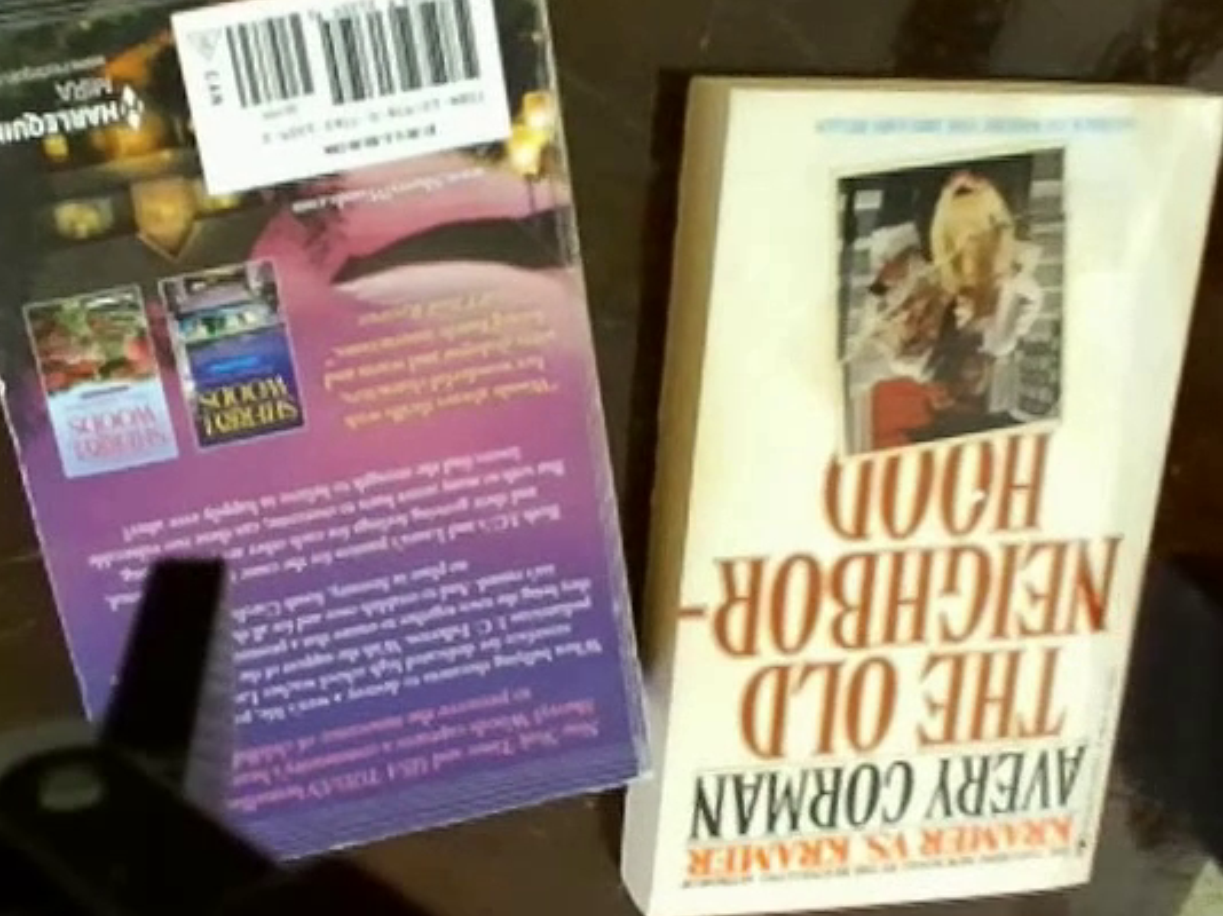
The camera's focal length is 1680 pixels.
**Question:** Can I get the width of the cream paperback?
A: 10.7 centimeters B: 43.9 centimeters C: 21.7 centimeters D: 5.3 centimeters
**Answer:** A

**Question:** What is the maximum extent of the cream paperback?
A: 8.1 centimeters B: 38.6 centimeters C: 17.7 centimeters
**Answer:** C

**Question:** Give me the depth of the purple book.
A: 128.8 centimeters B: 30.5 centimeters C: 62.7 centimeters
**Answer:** B

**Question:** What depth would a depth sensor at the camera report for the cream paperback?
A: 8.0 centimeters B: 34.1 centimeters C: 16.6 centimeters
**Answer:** B

